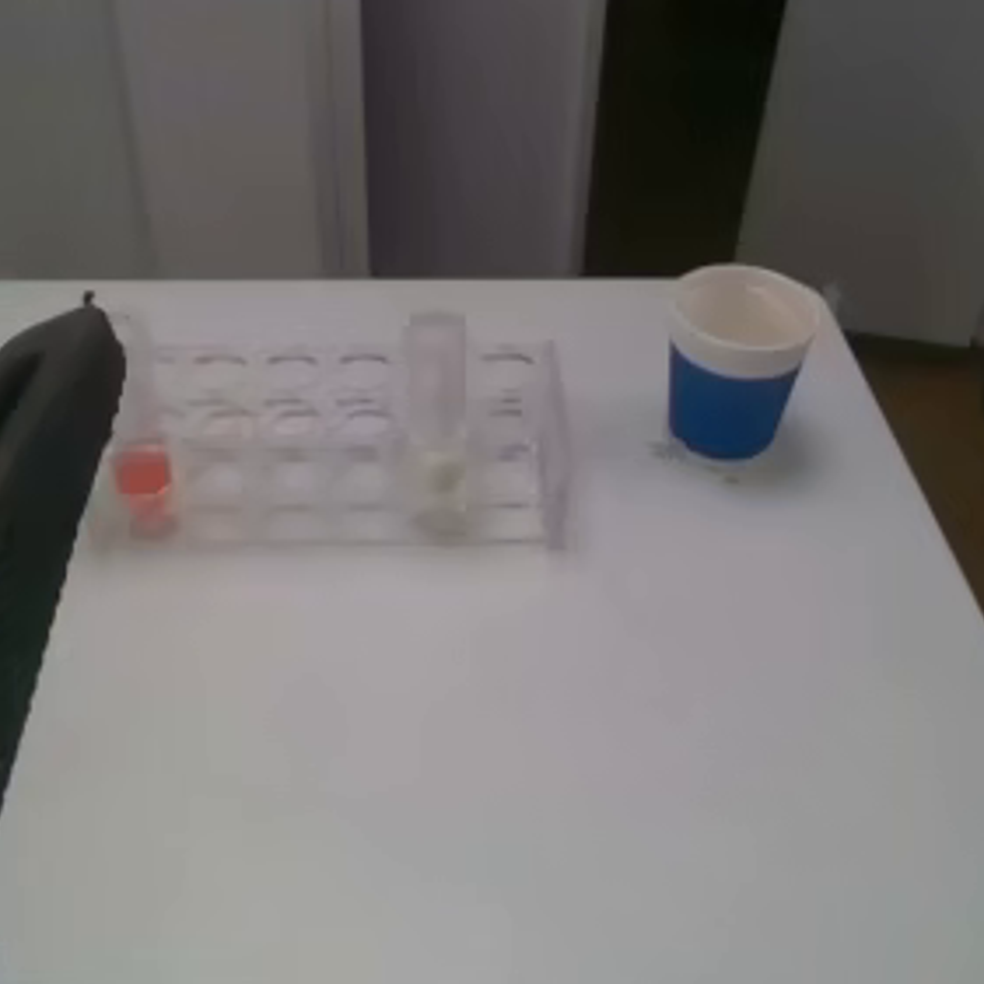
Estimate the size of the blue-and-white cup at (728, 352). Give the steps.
True size ≈ 10.0 cm
Endpoints: (690, 447), (761, 272)
Apparent size = √((761 − 690)² + (447 − 272)²) = 189 px
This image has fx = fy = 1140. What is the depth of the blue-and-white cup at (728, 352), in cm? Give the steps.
Distance from the camera = focal length × true size ÷ apparent size = 1140 × 10.0 ÷ 189 = 60.3 cm
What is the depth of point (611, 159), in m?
2.38
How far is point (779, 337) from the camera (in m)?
0.58
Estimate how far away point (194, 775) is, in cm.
47.3
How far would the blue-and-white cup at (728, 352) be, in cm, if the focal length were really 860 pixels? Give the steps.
Distance from the camera = focal length × true size ÷ apparent size = 860 × 10.0 ÷ 189 = 45.5 cm
